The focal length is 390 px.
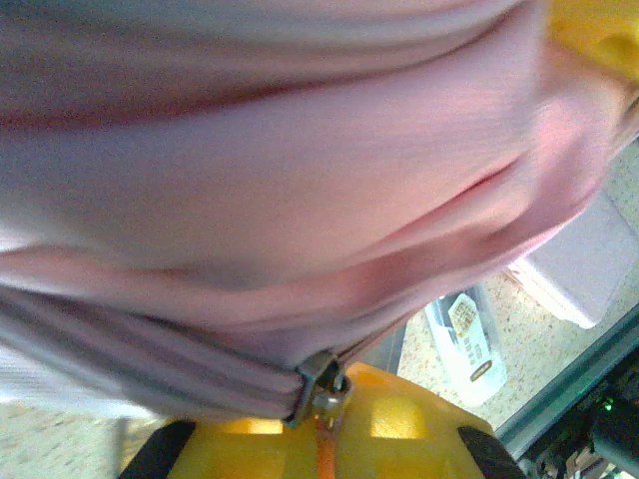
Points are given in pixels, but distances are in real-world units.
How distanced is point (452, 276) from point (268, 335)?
0.142ft

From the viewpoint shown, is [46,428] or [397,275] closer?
[397,275]

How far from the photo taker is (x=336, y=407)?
68 mm

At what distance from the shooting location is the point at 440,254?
3.40 inches

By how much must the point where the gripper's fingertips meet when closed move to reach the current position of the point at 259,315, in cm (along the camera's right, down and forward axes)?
(-1.3, -1.9, -1.8)

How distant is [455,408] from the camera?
6.9cm

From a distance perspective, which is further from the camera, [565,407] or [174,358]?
[565,407]

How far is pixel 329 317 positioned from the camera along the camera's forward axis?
80 millimetres

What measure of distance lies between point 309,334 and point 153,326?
30 millimetres

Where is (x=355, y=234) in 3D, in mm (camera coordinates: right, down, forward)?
(7, -1, 78)

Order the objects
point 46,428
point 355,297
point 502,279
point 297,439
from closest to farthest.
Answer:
point 297,439 → point 355,297 → point 46,428 → point 502,279

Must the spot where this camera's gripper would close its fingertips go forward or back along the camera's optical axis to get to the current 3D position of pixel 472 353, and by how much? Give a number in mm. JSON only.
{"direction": "forward", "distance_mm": 175}

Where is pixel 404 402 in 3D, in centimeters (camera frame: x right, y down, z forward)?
(1.5, 3.0, 7.0)

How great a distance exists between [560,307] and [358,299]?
0.930 feet

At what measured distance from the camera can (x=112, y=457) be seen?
191 mm

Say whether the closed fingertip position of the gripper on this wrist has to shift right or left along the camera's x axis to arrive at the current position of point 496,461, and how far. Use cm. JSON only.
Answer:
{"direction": "right", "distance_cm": 2.4}

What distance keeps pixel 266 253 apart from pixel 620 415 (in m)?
0.46

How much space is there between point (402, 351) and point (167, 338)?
21.6cm

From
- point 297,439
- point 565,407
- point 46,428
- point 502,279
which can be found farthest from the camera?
point 565,407

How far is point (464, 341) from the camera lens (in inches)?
10.37

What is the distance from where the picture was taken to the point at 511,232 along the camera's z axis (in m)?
0.09

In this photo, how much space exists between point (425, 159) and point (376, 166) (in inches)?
0.39

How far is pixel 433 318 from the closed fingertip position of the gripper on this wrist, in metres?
0.18

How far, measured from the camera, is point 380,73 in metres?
0.07

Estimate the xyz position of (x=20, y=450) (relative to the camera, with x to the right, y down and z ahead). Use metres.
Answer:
(-0.133, 0.094, 0.172)

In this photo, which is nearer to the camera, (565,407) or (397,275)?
(397,275)

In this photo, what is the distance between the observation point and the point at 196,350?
71mm
